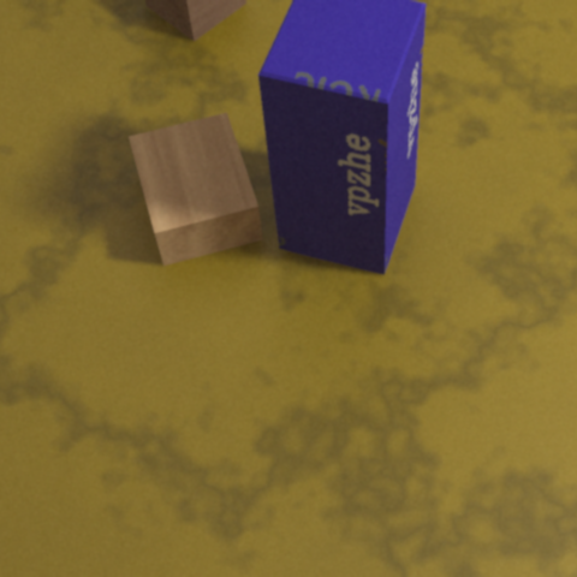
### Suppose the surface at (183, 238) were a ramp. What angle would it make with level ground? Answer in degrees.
90

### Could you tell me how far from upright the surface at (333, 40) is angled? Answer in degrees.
90

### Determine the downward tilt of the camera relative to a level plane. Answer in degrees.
58

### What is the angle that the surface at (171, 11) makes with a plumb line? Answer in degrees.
0

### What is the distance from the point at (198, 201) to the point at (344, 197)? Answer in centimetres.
5.2

